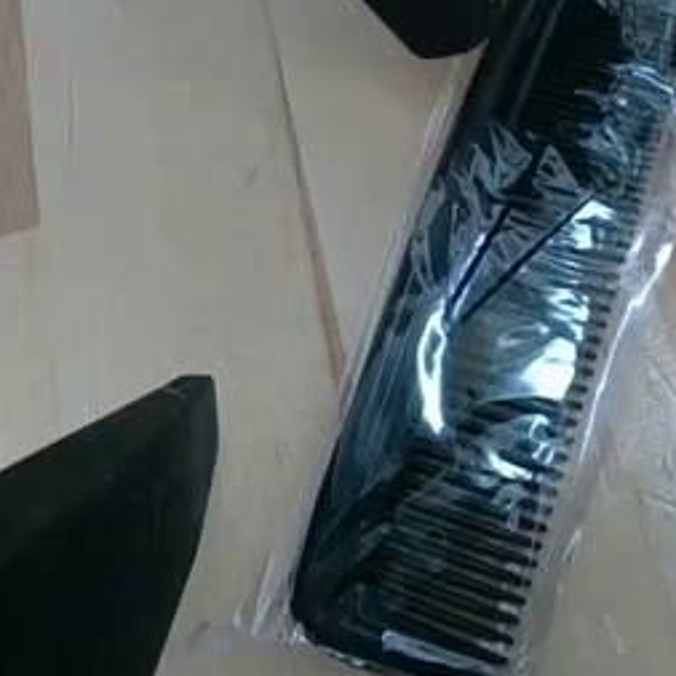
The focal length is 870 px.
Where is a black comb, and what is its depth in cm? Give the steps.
Position in the image: (471, 396)
Edges: (411, 236), (625, 303)
Size in the image = √((625 - 411)² + (303 - 236)²) = 224 px
True size ≈ 3.2 cm
Depth = focal length · true size / size in the image = 870 · 3.2 / 224 = 12.4 cm
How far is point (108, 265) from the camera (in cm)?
13.4
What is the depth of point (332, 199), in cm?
13.2
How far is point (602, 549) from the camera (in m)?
0.109
